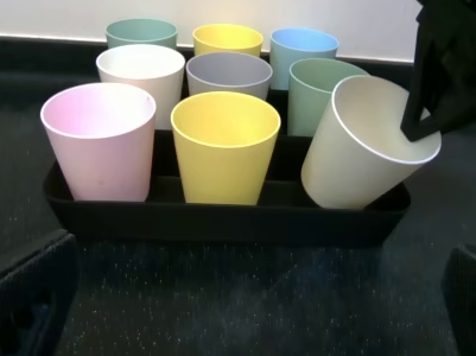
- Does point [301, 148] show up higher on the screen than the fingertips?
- Yes.
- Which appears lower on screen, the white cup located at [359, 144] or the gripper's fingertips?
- The gripper's fingertips.
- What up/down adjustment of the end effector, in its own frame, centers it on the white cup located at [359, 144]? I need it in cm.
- Down 3.1 cm.
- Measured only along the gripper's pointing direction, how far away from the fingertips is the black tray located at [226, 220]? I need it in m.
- Around 0.142 m.
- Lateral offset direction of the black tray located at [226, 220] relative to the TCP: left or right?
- Left.
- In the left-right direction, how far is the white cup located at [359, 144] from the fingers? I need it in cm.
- Right 6.3 cm.
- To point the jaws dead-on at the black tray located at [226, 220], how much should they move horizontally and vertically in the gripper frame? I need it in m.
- Left 0.020 m and down 0.091 m.
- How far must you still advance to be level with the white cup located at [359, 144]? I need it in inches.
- Around 5.7 in.
